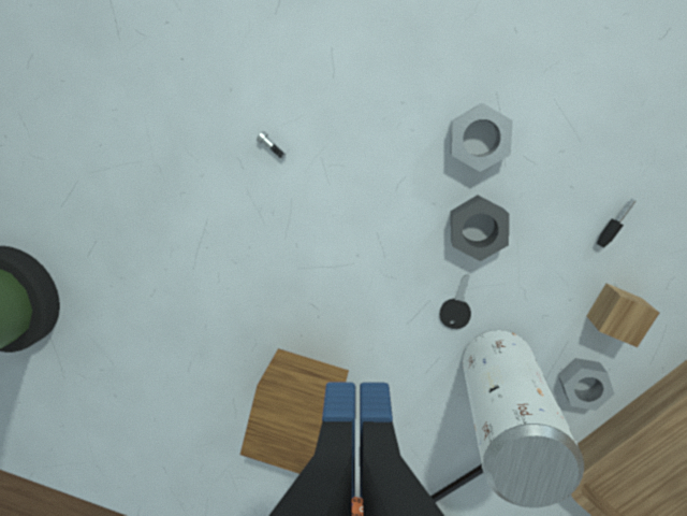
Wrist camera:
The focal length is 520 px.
Left or right: where is the key at (x=456, y=307) relative to the jaws?
right
Left or right: where is the block at (x=622, y=315) relative to the jaws?
right
Left or right: where is the plug relative to the jaws?
right
Left or right: where is the bolt relative to the jaws?
left
Left or right: where is the cube at (x=289, y=411) relative to the jaws?
left
Left or right: where is the can relative to the jaws?
right
Need to align with the nut at (x=497, y=147): what's my horizontal and vertical correction (inches)? Just the number. Count right and up as positive.
3.6, 1.9
Along the gripper's pointing direction, would the bolt lie beyond a 4.4 in advance? (yes/no)
yes
